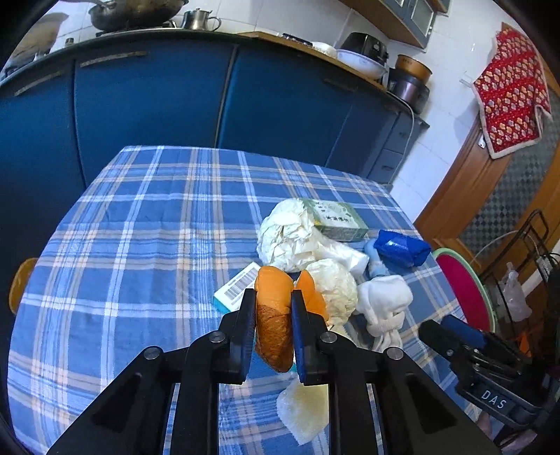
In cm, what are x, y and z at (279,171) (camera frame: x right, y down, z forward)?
(0.8, -11.8, 36.2)

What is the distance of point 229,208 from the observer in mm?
260

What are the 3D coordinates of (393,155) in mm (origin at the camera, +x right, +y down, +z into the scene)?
(689, -490, 1057)

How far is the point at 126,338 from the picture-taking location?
127 mm

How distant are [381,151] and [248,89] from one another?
80.7cm

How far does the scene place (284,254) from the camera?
0.179m

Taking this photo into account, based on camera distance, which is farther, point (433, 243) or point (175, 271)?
point (433, 243)

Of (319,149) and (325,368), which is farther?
(319,149)

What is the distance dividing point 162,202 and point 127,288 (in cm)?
12.2

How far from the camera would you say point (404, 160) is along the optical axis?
1195mm

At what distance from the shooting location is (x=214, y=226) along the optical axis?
233mm

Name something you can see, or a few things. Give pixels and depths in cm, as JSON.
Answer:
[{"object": "green box", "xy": [339, 217], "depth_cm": 25.6}, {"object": "orange peel", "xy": [275, 315], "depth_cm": 10.2}, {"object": "barcode box", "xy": [236, 288], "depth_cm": 16.7}, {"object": "checked tablecloth", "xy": [139, 228], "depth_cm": 20.3}, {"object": "white ball", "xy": [335, 286], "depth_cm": 16.6}, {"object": "blue bag", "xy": [402, 246], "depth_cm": 23.3}]

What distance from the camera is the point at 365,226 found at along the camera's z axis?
262 millimetres

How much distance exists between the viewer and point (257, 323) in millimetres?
103

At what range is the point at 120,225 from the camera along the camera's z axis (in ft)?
0.647

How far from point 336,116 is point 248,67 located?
380 millimetres

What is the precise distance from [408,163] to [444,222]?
0.454 metres
